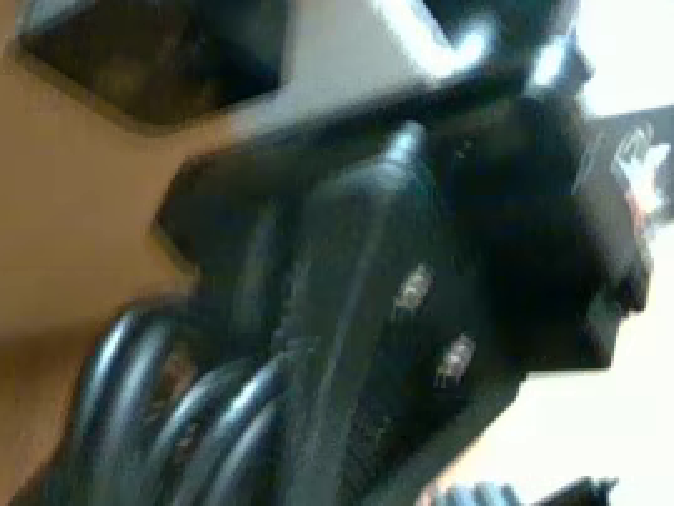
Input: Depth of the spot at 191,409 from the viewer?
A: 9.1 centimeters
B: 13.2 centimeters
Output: B
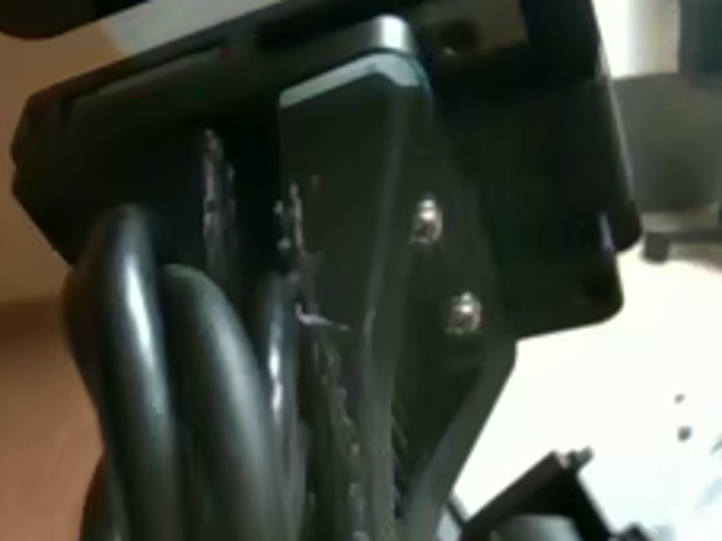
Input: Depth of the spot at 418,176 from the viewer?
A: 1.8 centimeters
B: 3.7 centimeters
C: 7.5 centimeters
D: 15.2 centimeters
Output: D
